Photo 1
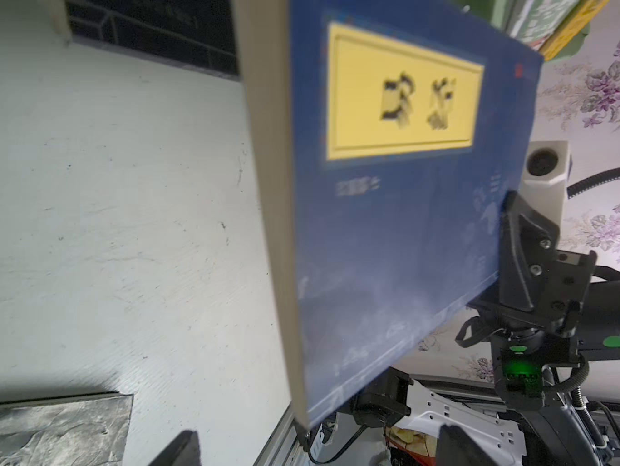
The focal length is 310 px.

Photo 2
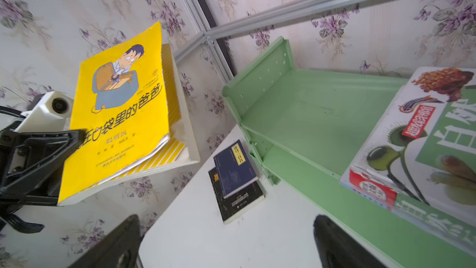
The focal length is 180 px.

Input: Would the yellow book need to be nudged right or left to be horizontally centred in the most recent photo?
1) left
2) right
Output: 2)
